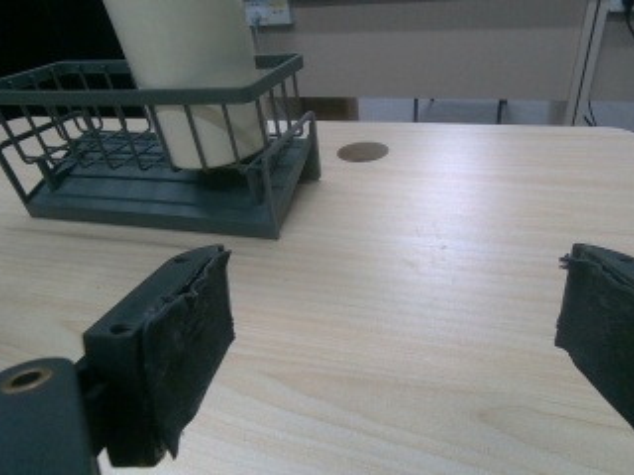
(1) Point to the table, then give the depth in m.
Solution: (452, 258), 0.263 m
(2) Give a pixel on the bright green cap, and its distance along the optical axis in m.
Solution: I don't see any bright green cap in this image.
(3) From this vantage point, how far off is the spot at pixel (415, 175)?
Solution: 0.364 m
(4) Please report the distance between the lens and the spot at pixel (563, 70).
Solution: 1.346 m
